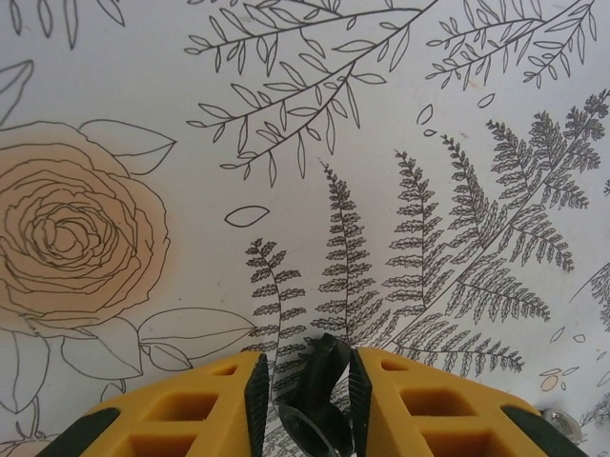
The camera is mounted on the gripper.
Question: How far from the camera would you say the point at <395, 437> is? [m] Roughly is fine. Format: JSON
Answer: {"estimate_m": 0.05}

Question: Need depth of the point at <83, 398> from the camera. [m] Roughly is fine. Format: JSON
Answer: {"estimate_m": 0.08}

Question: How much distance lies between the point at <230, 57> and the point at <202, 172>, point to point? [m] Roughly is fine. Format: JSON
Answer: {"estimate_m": 0.02}

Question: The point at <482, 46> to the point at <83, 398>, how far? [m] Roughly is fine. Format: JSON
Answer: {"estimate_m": 0.12}

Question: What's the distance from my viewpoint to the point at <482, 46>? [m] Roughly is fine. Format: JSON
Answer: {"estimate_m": 0.08}

